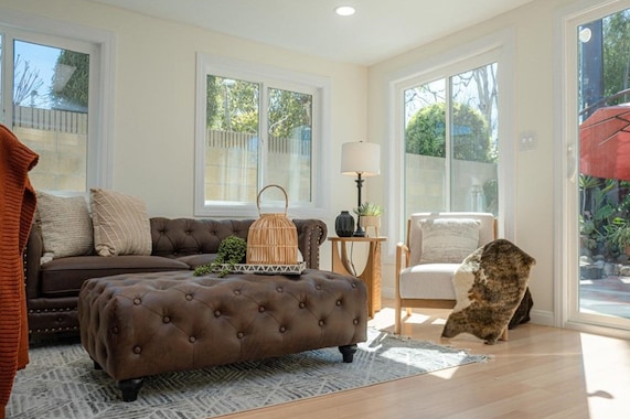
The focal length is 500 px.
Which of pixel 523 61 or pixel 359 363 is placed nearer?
pixel 359 363

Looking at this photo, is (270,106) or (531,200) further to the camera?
(270,106)

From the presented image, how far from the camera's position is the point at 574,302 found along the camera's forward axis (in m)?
3.48

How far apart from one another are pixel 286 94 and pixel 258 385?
3.54m

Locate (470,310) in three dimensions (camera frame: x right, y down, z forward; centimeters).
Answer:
(94, 61, 300)

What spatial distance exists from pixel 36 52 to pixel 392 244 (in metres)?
3.51

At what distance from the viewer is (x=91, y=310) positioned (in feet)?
6.75

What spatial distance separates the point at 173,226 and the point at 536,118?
2.86m

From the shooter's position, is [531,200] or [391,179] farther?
[391,179]

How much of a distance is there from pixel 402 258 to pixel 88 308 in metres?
2.26

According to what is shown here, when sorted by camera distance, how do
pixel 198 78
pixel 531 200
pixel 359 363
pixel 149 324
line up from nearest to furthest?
pixel 149 324 < pixel 359 363 < pixel 531 200 < pixel 198 78

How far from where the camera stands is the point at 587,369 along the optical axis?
7.82 feet

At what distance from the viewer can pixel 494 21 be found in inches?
162

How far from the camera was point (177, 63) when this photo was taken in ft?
14.2

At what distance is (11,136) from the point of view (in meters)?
1.57

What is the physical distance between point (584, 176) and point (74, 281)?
339 centimetres

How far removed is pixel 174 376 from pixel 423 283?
1.64m

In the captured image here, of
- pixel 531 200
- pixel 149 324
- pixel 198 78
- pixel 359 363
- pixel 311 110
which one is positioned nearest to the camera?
pixel 149 324

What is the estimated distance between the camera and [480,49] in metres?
4.23

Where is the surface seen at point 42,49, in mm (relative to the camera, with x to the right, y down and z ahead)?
(-2068, -1217, 3827)

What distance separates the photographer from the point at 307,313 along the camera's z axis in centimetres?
227

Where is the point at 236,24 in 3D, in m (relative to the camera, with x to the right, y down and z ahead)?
(-0.68, -1.60, 4.35)

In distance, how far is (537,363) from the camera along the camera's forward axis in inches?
98.5
